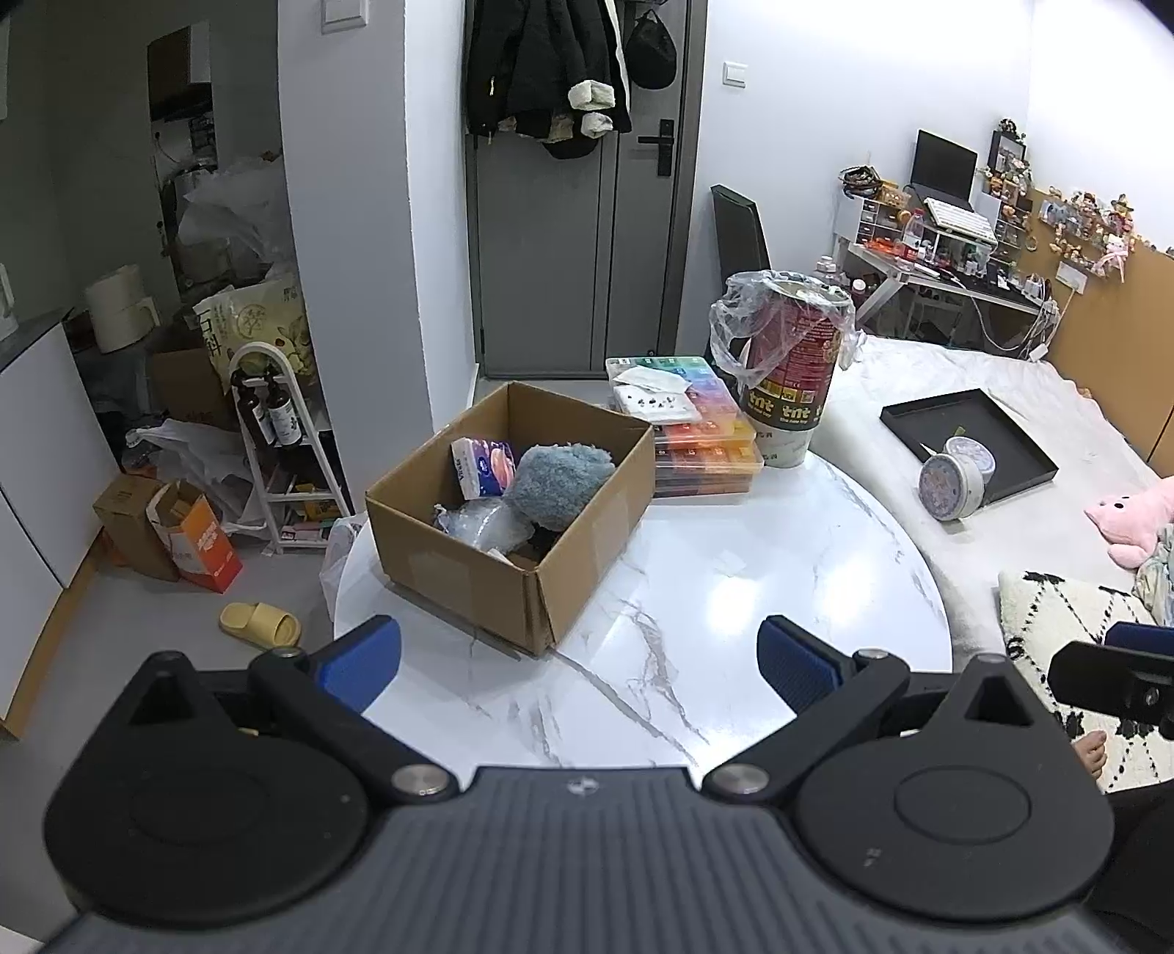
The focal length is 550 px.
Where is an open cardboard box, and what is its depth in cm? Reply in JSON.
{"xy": [470, 573], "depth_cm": 36.0}
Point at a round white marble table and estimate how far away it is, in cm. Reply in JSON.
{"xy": [720, 588], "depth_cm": 45.8}
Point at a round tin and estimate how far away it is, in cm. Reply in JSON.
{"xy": [951, 485], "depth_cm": 88.2}
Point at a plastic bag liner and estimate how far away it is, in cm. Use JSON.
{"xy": [739, 321], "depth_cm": 52.6}
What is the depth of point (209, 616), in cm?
117.5
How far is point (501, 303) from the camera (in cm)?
195.9
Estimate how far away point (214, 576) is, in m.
1.195
